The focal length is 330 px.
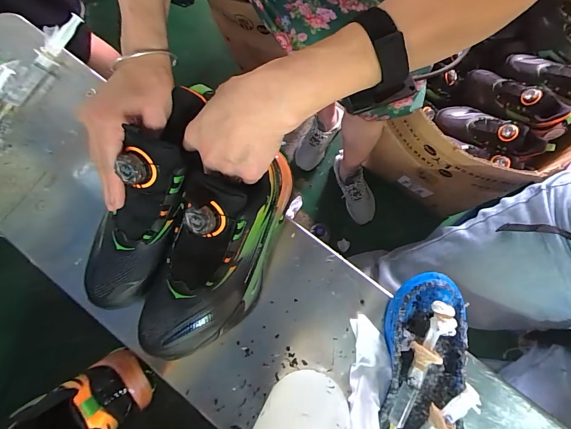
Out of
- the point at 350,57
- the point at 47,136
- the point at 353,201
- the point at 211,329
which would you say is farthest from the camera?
the point at 353,201

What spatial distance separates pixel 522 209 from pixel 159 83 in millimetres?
570

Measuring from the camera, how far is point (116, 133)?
317 mm

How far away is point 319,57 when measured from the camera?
0.244 metres

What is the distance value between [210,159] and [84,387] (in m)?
0.264

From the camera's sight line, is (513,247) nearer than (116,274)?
No

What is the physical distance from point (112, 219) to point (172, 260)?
0.289ft

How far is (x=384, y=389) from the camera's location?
1.202ft

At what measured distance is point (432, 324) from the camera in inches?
13.11

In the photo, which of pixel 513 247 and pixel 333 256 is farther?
pixel 513 247

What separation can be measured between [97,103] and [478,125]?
77.0 cm

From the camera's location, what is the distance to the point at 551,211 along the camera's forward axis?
18.89 inches

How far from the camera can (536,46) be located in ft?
2.510

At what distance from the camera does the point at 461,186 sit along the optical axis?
29.20 inches

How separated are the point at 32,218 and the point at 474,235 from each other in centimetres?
68.0

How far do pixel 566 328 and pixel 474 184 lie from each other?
33.3 centimetres

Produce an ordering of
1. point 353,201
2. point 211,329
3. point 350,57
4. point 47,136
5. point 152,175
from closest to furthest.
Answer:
point 350,57 → point 152,175 → point 211,329 → point 47,136 → point 353,201

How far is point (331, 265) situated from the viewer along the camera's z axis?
1.342ft

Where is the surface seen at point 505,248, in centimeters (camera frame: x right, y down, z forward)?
(37.5, 5.8, 52.7)

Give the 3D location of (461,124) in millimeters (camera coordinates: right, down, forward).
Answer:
(434, -221, 752)

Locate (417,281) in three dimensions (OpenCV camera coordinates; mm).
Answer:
(145, 72, 351)

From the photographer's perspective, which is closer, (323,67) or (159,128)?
(323,67)

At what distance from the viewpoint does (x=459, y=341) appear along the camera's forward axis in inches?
13.46
